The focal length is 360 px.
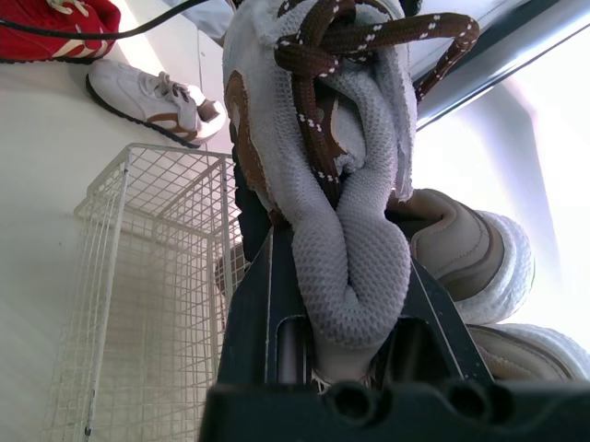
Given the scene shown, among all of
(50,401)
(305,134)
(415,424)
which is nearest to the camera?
(415,424)

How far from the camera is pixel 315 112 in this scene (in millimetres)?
69

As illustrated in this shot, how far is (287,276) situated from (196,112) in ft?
1.408

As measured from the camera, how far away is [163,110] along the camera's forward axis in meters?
0.421

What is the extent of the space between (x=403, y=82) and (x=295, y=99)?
2.2 centimetres

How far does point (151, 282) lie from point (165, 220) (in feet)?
0.212

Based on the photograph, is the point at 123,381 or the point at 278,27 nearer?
the point at 278,27

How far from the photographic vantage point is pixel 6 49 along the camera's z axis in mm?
317

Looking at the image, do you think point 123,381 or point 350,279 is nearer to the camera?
point 350,279

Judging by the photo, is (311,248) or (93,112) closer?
(311,248)

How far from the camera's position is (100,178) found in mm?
289

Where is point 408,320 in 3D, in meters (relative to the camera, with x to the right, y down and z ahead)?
(0.019, 0.017, 0.061)

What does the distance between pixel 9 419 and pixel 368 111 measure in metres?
0.295

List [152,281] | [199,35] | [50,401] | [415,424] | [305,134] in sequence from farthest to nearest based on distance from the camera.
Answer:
[199,35] → [152,281] → [50,401] → [305,134] → [415,424]

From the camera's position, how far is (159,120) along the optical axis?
1.399ft

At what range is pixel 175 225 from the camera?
0.374 meters

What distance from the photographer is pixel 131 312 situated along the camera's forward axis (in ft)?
1.045

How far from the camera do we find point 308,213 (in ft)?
0.217

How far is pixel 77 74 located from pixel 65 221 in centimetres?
19.1

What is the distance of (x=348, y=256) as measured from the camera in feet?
0.207

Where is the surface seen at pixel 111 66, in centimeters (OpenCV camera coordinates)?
(-20.7, -17.4, 39.5)

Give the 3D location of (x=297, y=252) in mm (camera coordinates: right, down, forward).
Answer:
(0, 6, 63)
